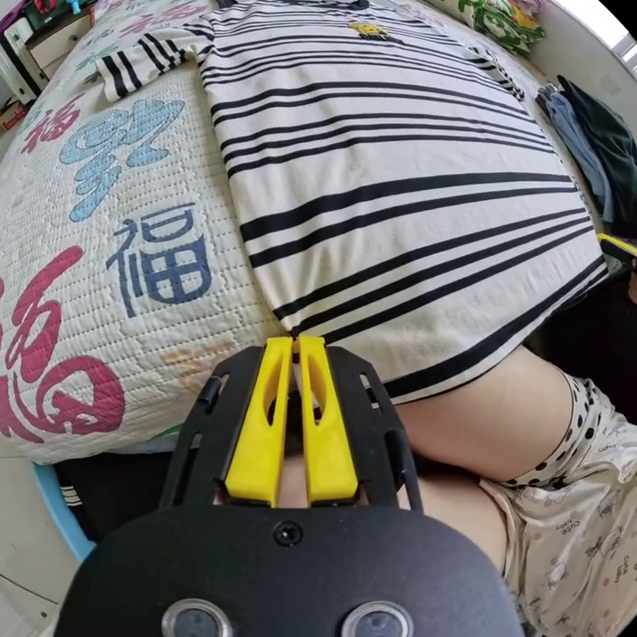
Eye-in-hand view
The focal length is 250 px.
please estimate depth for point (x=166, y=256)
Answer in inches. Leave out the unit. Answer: 7.1
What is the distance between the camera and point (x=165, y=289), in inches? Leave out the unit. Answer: 7.0
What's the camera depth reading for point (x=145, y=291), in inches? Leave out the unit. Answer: 6.8
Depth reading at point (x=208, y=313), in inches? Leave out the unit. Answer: 7.3
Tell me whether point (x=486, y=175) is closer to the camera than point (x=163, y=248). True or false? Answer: false
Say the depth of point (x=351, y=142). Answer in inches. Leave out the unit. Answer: 8.3
